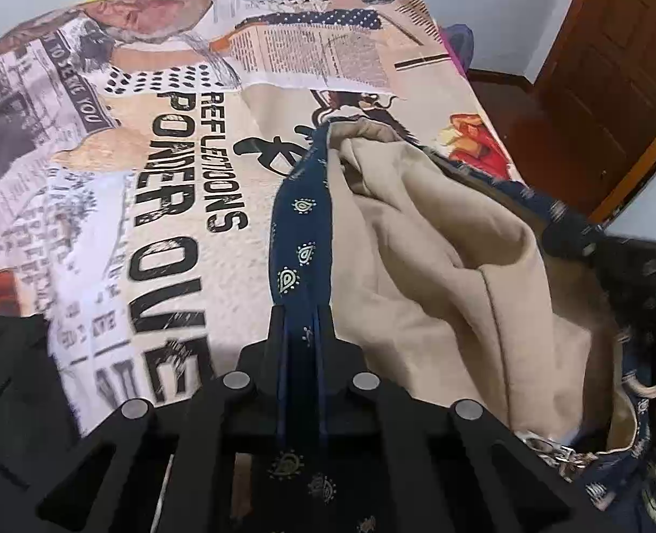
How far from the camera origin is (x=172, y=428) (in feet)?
0.211

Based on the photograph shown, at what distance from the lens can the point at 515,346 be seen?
11.7 centimetres

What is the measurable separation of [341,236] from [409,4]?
499 millimetres

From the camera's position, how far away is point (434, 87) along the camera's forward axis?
14.79 inches

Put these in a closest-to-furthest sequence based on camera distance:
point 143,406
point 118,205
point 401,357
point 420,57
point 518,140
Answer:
point 143,406 → point 401,357 → point 118,205 → point 420,57 → point 518,140

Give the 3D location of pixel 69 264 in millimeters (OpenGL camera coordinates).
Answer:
(-152, -3, -152)

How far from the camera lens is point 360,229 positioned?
0.152m

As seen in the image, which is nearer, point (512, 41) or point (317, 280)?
point (317, 280)

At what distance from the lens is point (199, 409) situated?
6.6 cm

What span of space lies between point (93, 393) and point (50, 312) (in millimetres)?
82

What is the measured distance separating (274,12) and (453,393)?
0.420m

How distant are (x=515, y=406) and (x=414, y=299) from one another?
6.7 centimetres

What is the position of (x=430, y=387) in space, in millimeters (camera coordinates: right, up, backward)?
(41, -49, -121)

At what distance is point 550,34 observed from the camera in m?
1.209

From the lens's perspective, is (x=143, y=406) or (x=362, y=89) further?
(x=362, y=89)

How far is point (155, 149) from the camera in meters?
0.241

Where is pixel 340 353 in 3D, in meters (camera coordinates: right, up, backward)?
(0.004, -0.025, -0.093)

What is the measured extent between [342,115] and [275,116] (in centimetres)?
7.2

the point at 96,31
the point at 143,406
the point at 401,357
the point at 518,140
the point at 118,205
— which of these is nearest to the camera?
the point at 143,406

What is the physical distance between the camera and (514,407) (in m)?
0.113

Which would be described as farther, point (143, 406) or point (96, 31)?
point (96, 31)

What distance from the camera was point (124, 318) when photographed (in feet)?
0.457

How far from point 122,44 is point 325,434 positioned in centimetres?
41.4
